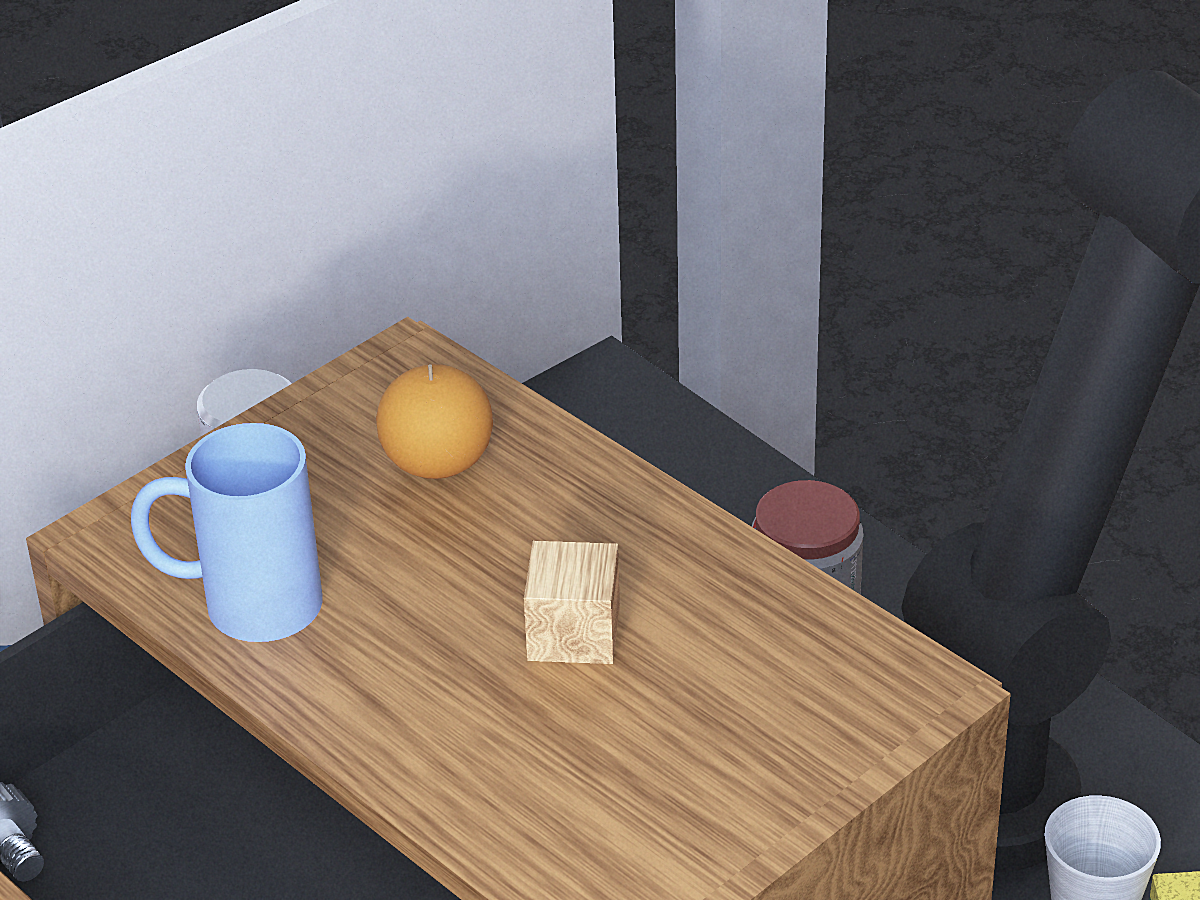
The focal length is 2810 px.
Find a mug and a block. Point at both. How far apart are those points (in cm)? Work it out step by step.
Mug: at (245, 533), depth ≈ 154.4 cm
Block: at (572, 602), depth ≈ 154.6 cm
Gap across the image ≈ 18.3 cm
Depth gap = 154.6 - 154.4 = 0.2 cm
Straight-line distance = √(gap across the image² + depth gap²) = √(18.3² + 0.2²) = 18.3 cm
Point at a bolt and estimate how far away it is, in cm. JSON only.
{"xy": [18, 834], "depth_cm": 162.8}
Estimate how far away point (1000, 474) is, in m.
3.749
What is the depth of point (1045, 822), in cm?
201.3
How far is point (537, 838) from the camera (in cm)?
147.4
